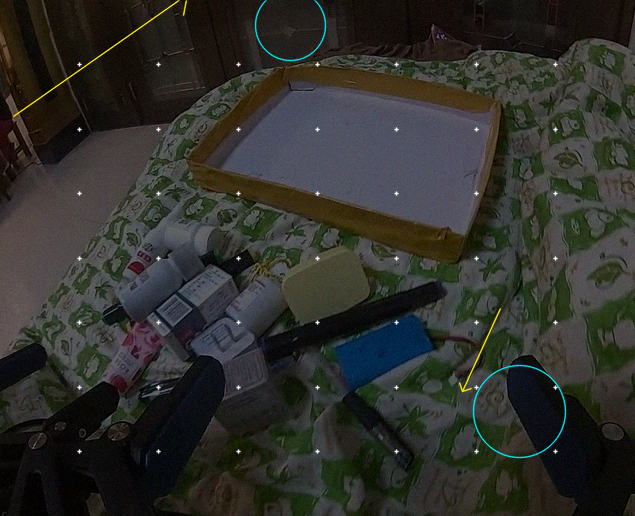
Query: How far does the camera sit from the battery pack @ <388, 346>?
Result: Approx. 226 millimetres
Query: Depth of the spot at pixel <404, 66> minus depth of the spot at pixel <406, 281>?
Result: Approx. 268 millimetres
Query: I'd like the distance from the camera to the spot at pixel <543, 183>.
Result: Approx. 218 millimetres
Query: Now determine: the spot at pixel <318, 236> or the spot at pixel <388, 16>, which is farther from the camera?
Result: The spot at pixel <388, 16>
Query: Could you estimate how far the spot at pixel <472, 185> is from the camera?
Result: Approx. 317 millimetres
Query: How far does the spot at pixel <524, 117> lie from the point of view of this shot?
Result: Approx. 316 millimetres
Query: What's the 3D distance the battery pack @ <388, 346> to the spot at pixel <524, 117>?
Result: Approx. 311 millimetres
